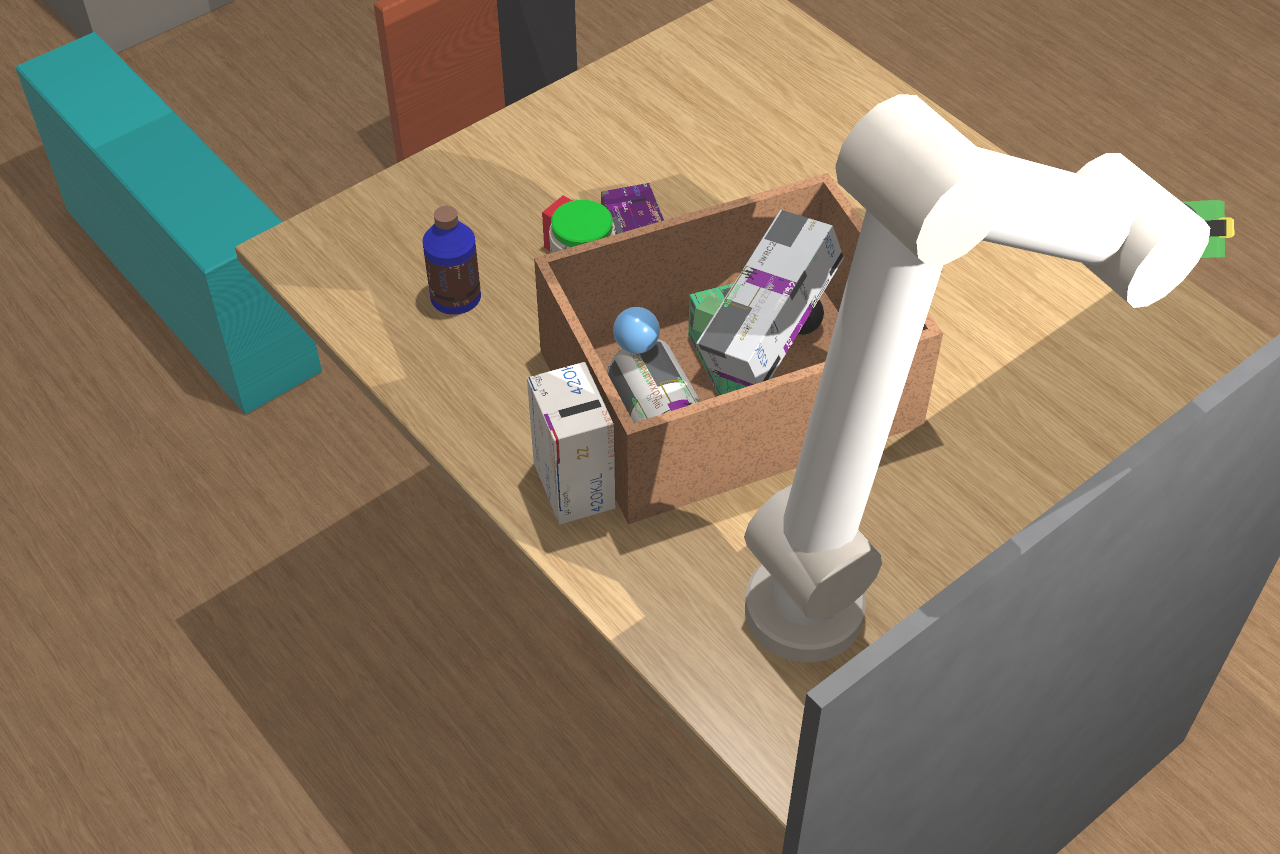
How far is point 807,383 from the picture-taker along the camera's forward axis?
6.291 ft

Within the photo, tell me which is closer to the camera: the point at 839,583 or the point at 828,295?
the point at 839,583

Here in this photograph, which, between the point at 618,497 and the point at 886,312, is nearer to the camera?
the point at 886,312

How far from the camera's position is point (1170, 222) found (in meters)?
1.530

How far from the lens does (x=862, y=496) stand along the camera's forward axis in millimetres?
1700

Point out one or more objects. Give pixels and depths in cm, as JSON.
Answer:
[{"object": "box", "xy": [572, 442], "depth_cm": 187.4}]

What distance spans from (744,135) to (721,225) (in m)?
0.373

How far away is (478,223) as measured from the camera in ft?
7.582

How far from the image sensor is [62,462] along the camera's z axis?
3.197m

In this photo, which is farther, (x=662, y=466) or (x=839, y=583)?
(x=662, y=466)

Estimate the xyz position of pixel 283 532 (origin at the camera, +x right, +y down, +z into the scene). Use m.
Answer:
(-0.662, 0.196, 3.092)

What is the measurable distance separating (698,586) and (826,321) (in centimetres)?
45.2

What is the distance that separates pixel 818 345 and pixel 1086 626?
1.645ft

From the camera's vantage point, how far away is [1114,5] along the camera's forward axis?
4.101m

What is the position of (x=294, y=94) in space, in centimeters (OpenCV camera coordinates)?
(-80.7, -77.6, 388.7)

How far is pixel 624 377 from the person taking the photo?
80.09 inches

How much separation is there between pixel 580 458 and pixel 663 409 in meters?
0.139

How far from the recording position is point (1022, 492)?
6.613ft
